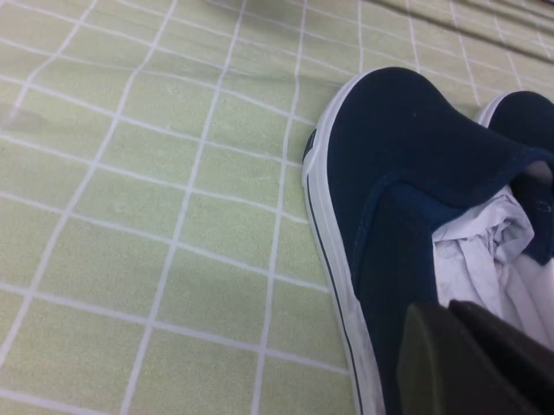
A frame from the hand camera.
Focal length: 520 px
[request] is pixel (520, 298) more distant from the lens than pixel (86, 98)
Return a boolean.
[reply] False
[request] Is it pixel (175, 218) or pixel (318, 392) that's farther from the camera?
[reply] Pixel (175, 218)
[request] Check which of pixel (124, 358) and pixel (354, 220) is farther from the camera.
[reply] Pixel (354, 220)
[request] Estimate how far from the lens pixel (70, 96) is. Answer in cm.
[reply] About 28.9 centimeters
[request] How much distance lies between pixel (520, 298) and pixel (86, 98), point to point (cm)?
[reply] About 24.3 centimeters
